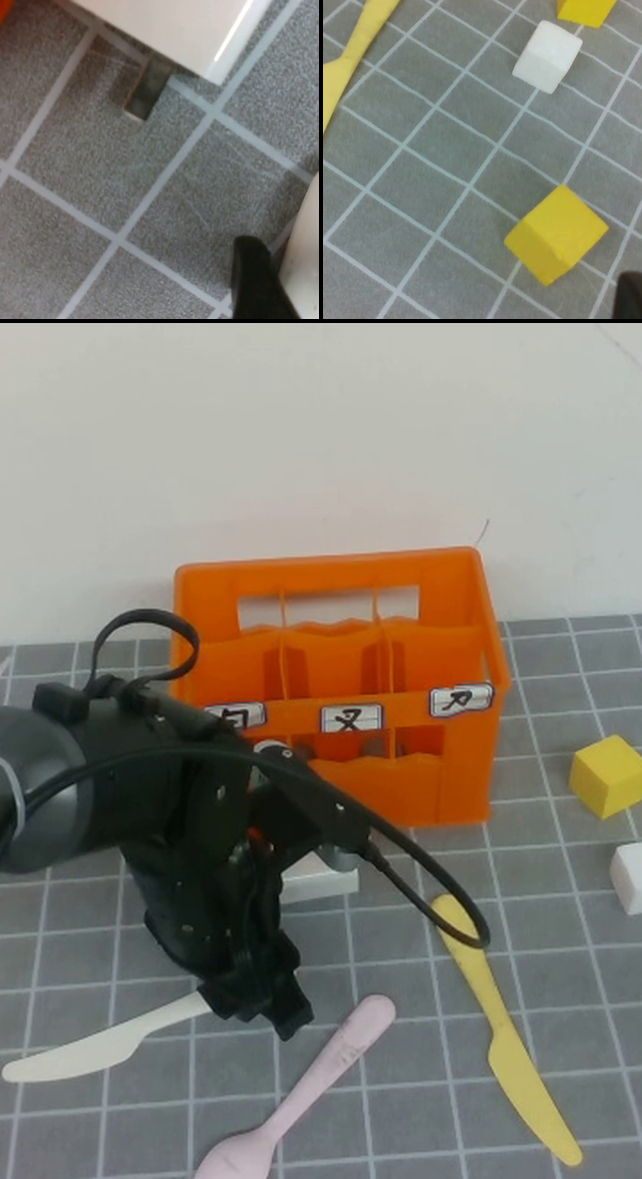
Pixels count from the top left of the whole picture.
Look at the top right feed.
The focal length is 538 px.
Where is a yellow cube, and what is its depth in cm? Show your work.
Pixel: (556, 234)
Opposite edges: (525, 264), (585, 205)
Span in pixels = sqrt((585 - 525)^2 + (264 - 205)^2) = 84 px
Physical span ≈ 4.7 cm
Distance = focal length * physical span / span in pixels = 538 * 4.7 / 84 = 30.1 cm
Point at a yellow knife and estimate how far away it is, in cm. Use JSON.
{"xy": [347, 65], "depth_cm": 34.5}
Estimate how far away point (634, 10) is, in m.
0.444
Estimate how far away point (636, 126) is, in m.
0.379
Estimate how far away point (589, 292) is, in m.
0.307
